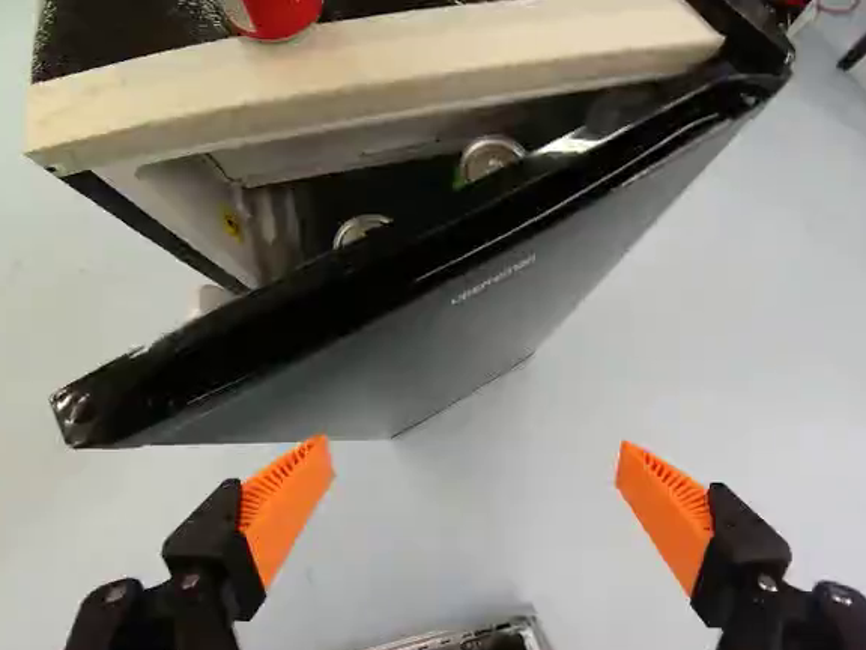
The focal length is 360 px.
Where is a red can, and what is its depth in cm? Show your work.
Location: (260, 17)
Opposite edges: (229, 18), (317, 18)
Apparent size = 317 - 229 = 88 px
Actual size ≈ 5.3 cm
Distance from the camera = focal length · actual size / apparent size = 360 · 5.3 / 88 = 21.7 cm
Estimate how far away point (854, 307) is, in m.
1.109
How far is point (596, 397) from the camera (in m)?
1.002
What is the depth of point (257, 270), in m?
0.391
